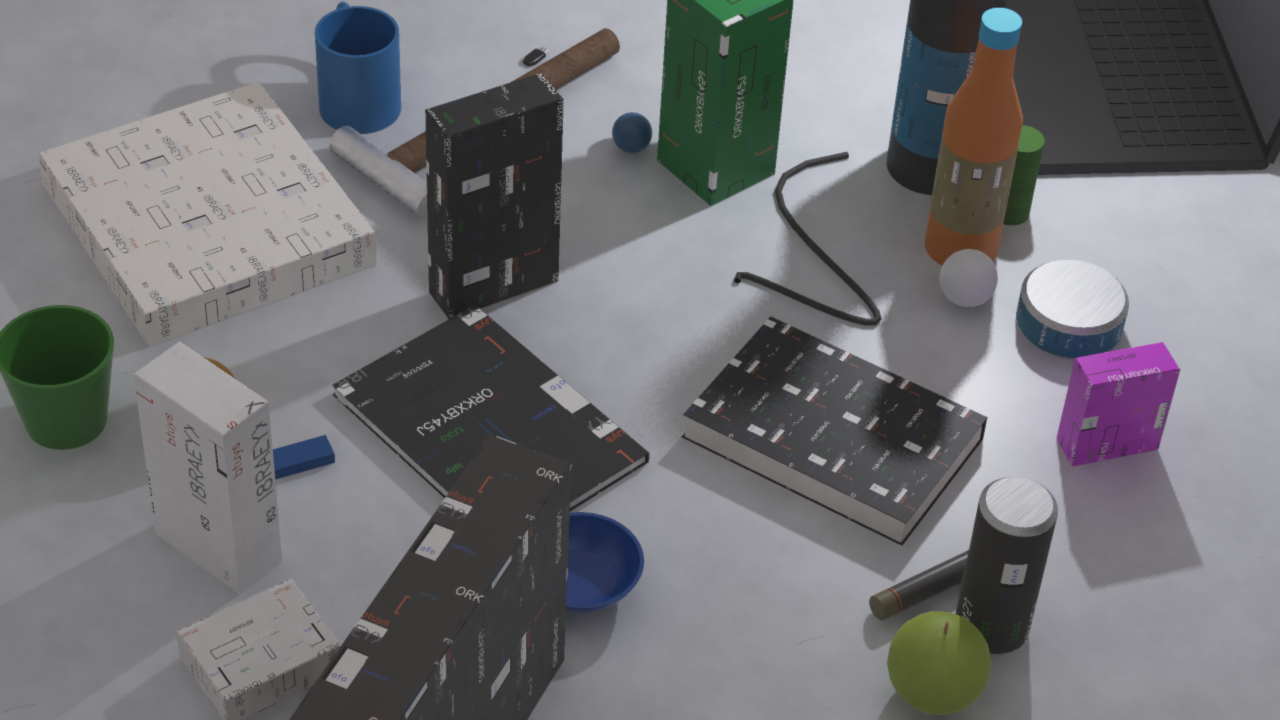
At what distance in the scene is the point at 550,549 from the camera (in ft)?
5.330

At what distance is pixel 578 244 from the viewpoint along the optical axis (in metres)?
2.049

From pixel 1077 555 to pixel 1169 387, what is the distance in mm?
145

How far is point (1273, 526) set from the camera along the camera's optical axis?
1.864 meters

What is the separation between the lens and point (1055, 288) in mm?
1985

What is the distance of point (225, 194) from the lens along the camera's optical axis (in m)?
2.019

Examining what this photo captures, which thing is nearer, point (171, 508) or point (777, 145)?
point (171, 508)

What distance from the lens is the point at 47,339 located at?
1872 mm

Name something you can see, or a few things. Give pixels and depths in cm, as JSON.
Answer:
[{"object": "box", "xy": [494, 193], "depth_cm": 191.2}]

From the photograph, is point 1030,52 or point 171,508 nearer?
point 171,508

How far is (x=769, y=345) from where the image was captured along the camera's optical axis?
6.363 feet

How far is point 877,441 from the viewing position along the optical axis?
1872mm

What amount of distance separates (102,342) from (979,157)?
683 millimetres

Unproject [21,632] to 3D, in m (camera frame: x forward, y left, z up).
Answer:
(1.743, 0.427, -0.188)

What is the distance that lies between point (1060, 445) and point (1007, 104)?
0.265 m

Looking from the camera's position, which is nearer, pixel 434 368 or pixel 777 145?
pixel 434 368

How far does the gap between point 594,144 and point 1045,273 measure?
0.403 metres

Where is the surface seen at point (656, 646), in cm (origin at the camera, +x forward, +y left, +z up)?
(175.9, -1.1, -19.9)
